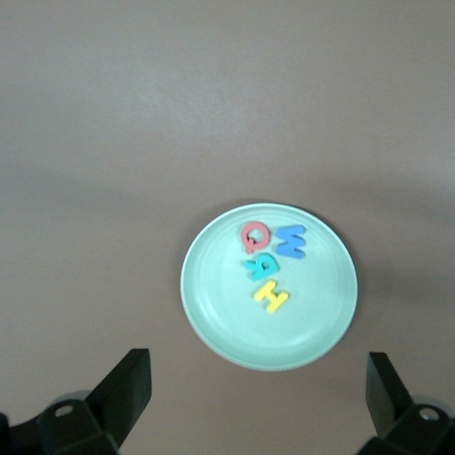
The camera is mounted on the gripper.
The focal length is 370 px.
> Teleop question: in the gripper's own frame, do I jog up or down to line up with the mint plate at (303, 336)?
down
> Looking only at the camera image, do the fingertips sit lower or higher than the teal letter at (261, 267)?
lower
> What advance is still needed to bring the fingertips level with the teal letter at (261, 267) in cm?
26.2
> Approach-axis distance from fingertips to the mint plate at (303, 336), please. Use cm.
27.2
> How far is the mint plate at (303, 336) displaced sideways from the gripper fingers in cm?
right: 3.5
